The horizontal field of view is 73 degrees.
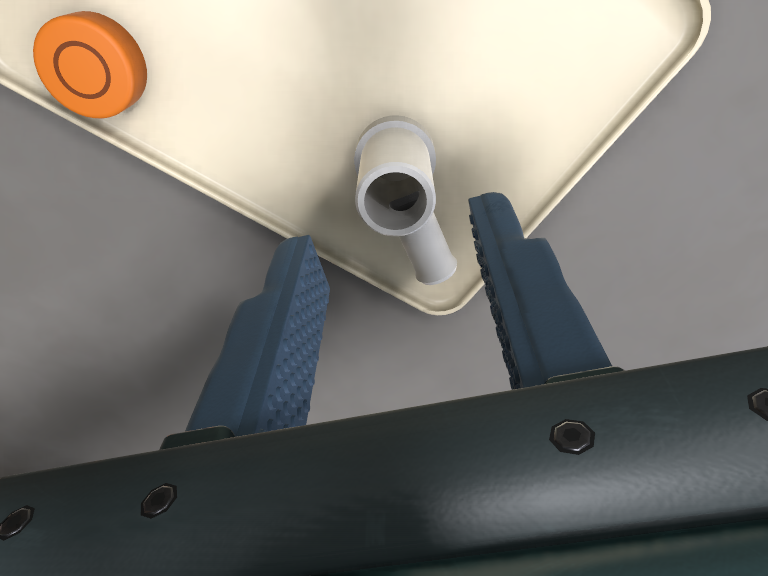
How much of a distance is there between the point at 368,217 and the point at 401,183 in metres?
0.042

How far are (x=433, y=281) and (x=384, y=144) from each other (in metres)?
0.056

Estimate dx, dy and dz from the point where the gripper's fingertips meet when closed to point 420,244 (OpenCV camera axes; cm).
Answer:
(1.0, -0.4, 4.4)

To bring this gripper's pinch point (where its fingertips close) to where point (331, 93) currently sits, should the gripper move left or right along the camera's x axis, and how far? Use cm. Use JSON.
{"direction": "left", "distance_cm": 2.3}

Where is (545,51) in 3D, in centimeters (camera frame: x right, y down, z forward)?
(5.8, -8.5, 18.8)

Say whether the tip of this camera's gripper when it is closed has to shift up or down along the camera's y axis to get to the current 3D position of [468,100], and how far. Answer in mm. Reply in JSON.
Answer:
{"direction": "up", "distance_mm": 59}

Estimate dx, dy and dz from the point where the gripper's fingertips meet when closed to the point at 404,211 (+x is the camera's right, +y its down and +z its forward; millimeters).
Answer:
(4, -16, 38)

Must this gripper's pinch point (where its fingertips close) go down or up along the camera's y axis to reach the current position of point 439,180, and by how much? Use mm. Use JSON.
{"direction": "up", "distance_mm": 32}

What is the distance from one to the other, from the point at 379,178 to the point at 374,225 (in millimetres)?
41

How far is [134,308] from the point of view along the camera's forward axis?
26.0 centimetres

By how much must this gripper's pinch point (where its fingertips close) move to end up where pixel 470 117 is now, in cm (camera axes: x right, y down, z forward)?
(3.0, -5.3, 4.9)

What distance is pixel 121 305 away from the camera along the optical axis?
259 mm

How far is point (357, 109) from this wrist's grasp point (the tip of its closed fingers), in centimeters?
7.5

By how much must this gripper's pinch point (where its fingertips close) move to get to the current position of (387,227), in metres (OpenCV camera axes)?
(-0.002, -0.009, 0.028)

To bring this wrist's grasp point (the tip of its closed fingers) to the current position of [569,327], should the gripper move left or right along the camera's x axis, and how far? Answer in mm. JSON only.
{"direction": "right", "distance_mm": 29}

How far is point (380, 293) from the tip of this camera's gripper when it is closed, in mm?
102

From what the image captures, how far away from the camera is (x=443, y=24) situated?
0.601ft

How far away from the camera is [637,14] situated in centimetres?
18.0

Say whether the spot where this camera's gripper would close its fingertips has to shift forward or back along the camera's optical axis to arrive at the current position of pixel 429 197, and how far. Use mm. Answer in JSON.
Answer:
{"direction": "forward", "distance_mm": 20}

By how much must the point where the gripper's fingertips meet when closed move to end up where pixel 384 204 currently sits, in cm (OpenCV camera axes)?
(-0.3, -1.9, 4.3)
